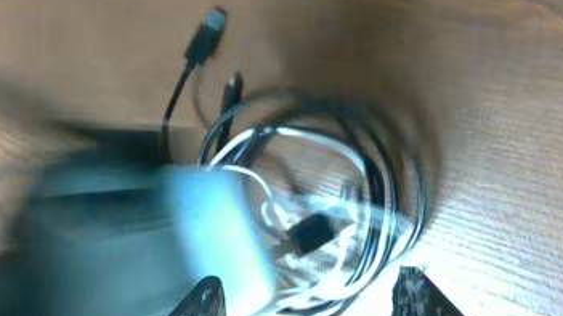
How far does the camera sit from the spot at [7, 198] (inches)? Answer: That's 18.9 inches.
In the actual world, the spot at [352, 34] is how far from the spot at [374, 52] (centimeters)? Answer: I get 1.9 centimeters.
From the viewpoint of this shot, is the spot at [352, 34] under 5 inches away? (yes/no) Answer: No
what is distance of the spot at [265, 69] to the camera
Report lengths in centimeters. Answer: Close to 35.1 centimeters.
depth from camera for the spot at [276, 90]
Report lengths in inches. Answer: It's 13.7 inches away.
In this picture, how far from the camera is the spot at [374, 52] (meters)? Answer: Roughly 0.317 meters from the viewpoint.
